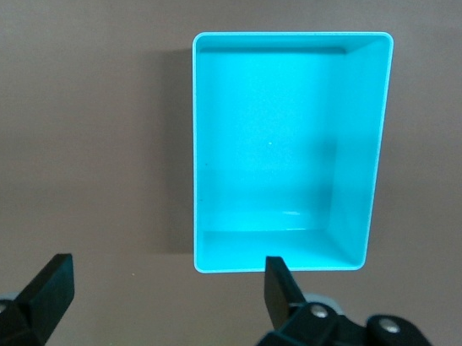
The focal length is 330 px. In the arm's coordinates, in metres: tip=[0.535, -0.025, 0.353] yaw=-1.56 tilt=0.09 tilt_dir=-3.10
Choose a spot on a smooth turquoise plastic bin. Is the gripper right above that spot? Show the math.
Smooth turquoise plastic bin: pixel (290, 103)
Where the gripper would land: (183, 137)
Error right in the picture: about 0.163 m
Error up in the picture: about 0.051 m
Picture right, in the arm's axes = (cos(yaw), sin(yaw)) = (cos(-1.56), sin(-1.56)) = (0.011, -1.000)
Picture up, in the arm's axes = (-sin(yaw), cos(yaw)) = (1.000, 0.011)
Move = error right * picture right + error up * picture up = 0.163 * (0.011, -1.000) + 0.051 * (1.000, 0.011) = (0.053, -0.162) m
Target = tip + move = (0.535, -0.025) + (0.053, -0.162) = (0.588, -0.187) m
Distance to move = sqrt(0.053^2 + (-0.162)^2) = 0.170 m
Lined up (within 0.02 m)? 0.170 >= 0.02, so no
